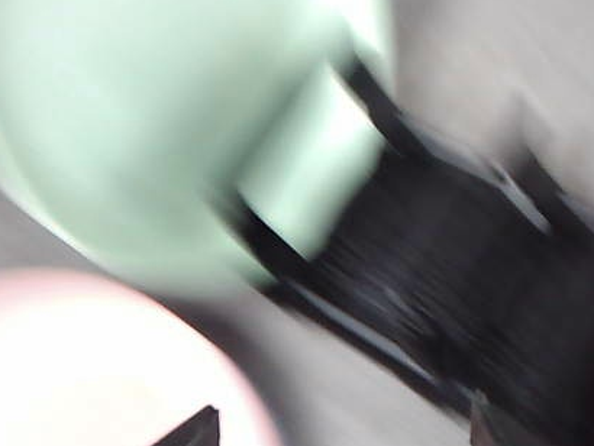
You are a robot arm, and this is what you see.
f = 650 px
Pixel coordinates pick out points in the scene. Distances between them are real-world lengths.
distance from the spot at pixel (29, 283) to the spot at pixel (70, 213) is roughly 5.1 inches
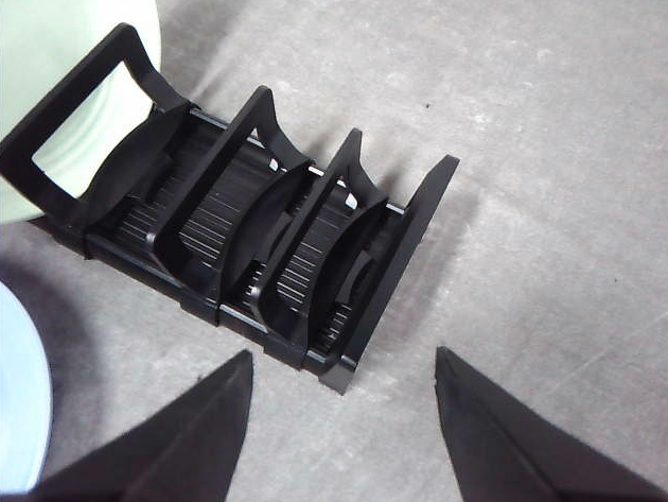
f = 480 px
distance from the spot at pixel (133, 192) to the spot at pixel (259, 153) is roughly 3.1 inches
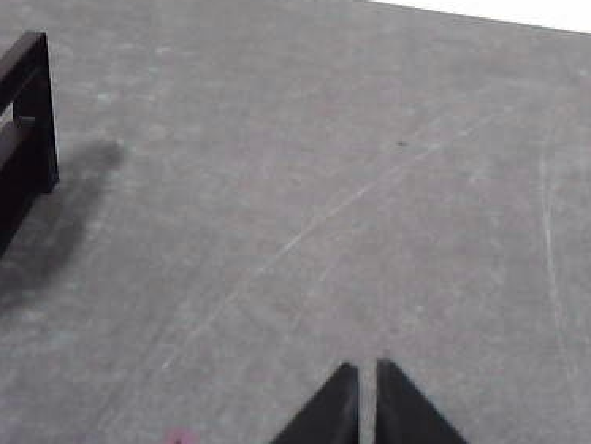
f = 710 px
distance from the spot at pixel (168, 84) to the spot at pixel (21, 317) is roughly 9.1 inches
